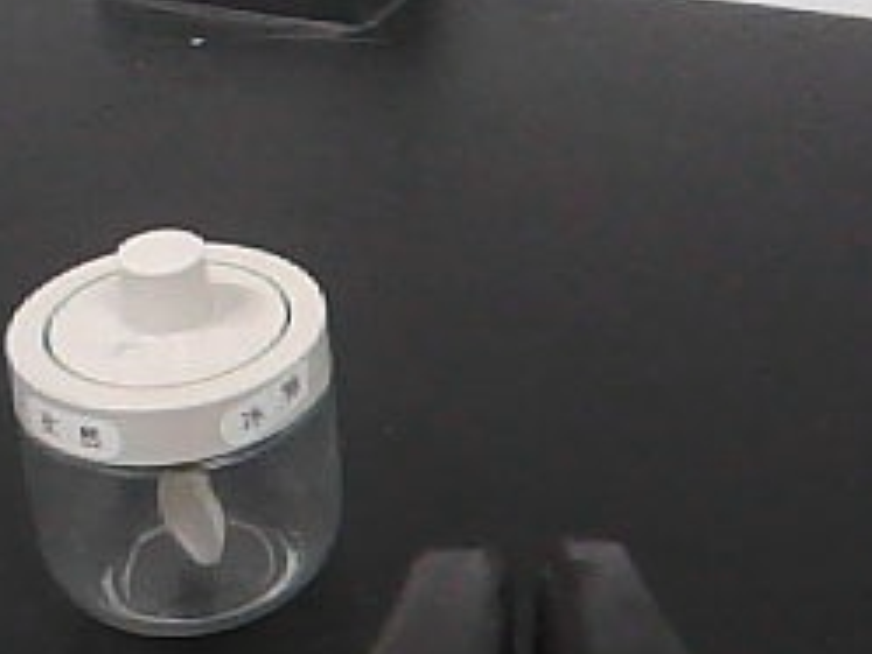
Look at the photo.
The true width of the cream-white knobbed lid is 0.079 metres.
